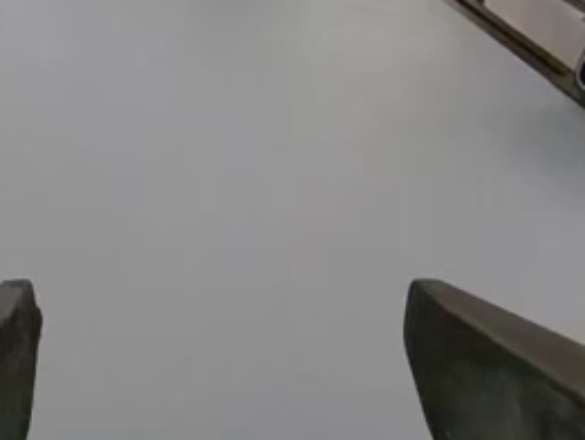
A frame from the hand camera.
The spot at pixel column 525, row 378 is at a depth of 8.3cm.
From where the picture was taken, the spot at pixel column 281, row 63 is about 40.3cm away.
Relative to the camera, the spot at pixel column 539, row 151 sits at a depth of 35.8cm.
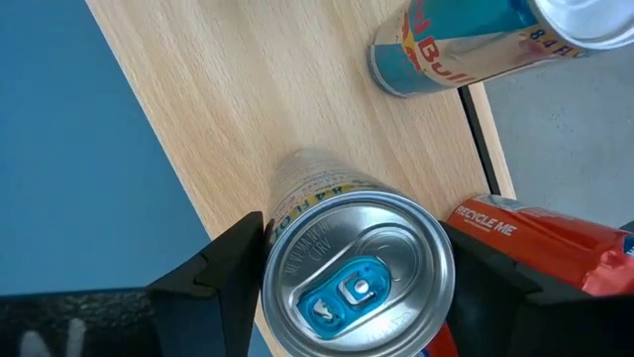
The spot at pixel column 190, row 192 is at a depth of 20.3cm.
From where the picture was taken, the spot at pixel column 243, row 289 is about 7.9cm away.
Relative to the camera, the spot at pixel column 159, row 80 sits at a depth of 19.1cm.
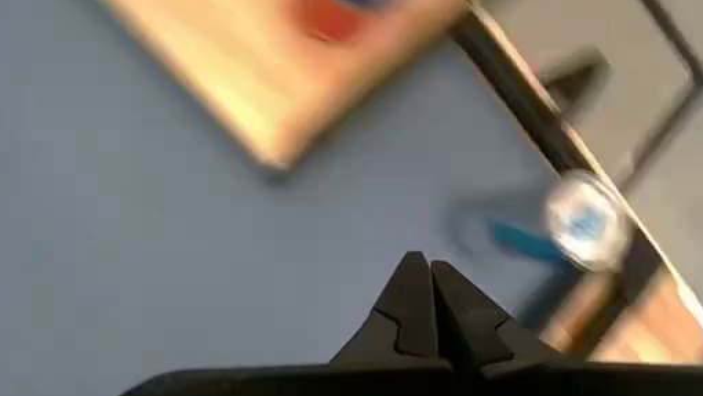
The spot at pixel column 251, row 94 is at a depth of 28.6cm.
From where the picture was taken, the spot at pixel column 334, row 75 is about 30.0cm away.
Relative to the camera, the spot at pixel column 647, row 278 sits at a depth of 38.8cm.
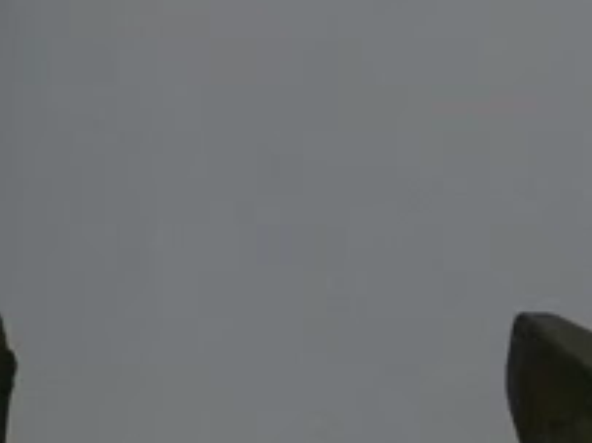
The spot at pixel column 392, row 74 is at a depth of 24.5cm.
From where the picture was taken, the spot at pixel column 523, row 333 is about 10.8cm away.
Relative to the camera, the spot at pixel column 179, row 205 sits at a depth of 24.3cm.
